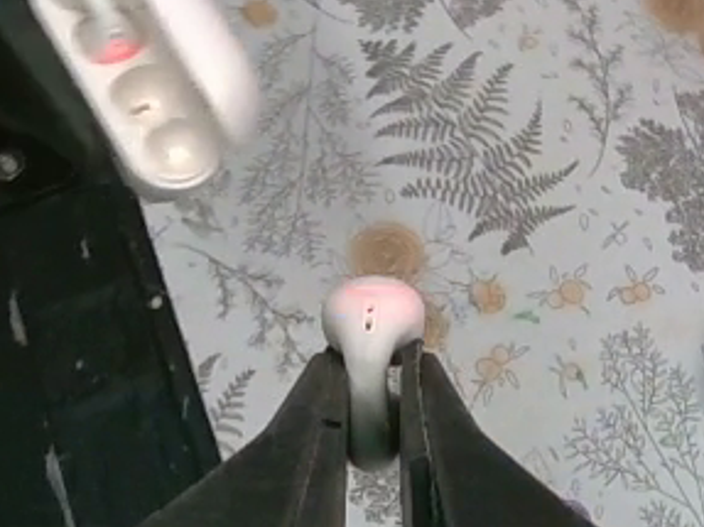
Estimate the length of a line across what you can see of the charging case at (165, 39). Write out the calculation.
Real size ≈ 3.7 cm
Endpoints: (81, 87), (218, 10)
Size in pixels = √((218 − 81)² + (87 − 10)²) = 157 px
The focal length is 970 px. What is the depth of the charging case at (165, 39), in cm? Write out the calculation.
Distance from the camera = focal length × real size / size in pixels = 970 × 3.7 / 157 = 22.9 cm
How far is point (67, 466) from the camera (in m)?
0.471
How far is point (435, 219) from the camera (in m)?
0.521
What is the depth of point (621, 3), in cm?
57.5
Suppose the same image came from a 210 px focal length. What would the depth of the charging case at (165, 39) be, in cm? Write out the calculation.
Distance from the camera = focal length × real size / size in pixels = 210 × 3.7 / 157 = 4.9 cm
